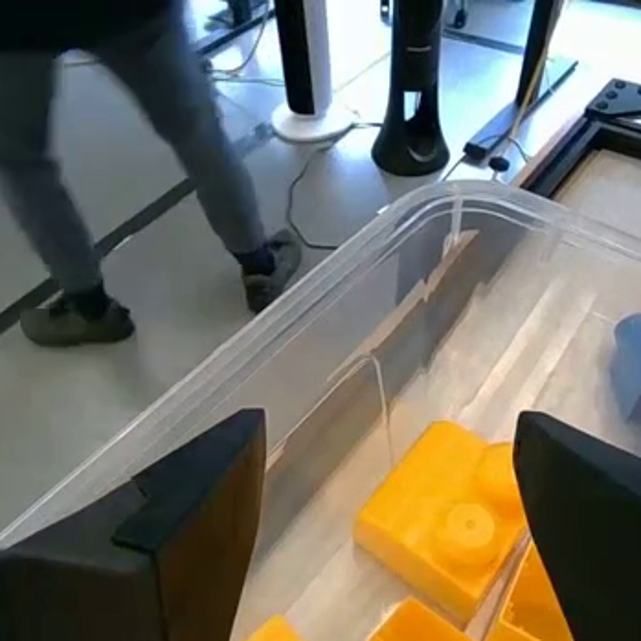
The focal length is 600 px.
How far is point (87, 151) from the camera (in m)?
2.13
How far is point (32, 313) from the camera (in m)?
1.53
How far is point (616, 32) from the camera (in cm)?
241.0
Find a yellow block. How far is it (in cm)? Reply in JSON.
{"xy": [443, 517], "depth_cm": 24.4}
